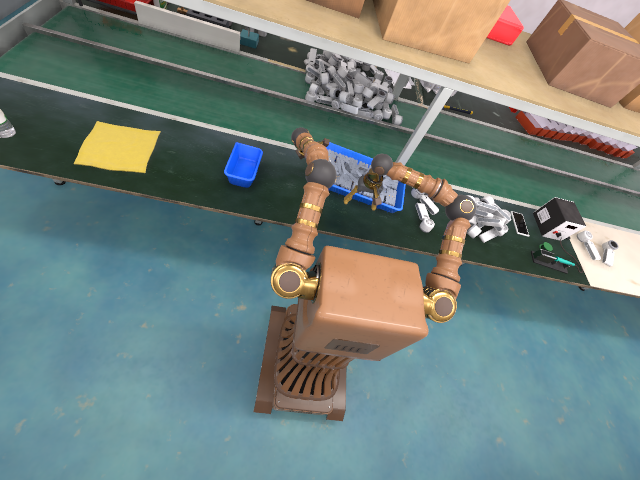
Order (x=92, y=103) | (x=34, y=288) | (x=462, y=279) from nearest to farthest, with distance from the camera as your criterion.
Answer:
(x=92, y=103)
(x=34, y=288)
(x=462, y=279)

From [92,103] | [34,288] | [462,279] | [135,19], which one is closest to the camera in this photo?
[92,103]

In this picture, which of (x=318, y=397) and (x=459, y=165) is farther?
(x=459, y=165)

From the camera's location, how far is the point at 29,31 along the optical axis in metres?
1.55

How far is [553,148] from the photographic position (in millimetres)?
2246

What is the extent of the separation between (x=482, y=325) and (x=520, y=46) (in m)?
1.74

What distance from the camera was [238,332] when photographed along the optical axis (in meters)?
1.74

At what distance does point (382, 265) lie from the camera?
900mm

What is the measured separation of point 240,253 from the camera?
6.560 feet

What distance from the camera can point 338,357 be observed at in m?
1.15

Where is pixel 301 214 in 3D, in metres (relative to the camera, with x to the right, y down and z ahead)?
(-0.054, -0.074, 0.869)

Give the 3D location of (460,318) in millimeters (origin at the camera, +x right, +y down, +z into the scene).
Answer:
(1010, 564, 2153)

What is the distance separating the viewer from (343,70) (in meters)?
1.81

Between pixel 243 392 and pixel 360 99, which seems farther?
pixel 360 99

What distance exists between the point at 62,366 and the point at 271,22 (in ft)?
5.93

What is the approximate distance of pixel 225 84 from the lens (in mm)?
1700

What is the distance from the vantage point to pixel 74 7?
5.678 ft

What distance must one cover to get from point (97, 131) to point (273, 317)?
4.006 feet

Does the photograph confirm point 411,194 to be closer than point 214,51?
Yes

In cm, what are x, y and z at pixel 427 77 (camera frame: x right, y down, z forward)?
(43.0, -65.0, 119.8)

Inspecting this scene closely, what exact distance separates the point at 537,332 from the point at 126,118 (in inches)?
116.51

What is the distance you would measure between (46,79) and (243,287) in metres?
1.40

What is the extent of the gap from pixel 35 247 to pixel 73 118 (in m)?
0.88
